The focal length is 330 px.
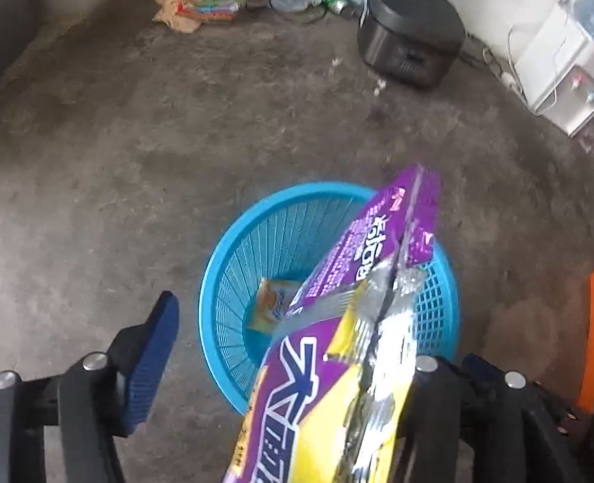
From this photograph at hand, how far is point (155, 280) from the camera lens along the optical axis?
463 mm

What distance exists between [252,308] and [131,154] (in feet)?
1.29

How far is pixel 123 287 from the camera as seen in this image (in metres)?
0.45

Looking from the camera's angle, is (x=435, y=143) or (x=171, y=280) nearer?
(x=171, y=280)

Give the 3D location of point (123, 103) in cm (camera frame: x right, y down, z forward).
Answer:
(-35.8, -28.8, 56.5)

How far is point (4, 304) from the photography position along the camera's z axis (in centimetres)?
39.1

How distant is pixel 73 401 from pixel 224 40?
822 millimetres

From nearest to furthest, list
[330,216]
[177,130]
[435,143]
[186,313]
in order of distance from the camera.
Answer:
[330,216], [186,313], [177,130], [435,143]

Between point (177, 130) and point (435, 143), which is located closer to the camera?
point (177, 130)

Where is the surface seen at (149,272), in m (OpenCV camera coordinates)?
(-0.226, 0.051, 0.466)

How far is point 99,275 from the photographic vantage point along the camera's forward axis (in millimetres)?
448

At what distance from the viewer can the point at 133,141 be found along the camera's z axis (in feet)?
1.76

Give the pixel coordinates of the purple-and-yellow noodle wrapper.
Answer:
(339,372)

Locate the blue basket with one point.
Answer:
(233,288)

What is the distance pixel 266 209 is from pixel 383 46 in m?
0.56

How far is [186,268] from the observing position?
0.48 m

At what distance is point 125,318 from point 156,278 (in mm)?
80

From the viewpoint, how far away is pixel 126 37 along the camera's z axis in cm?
64.0

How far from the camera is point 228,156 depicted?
55.9 cm
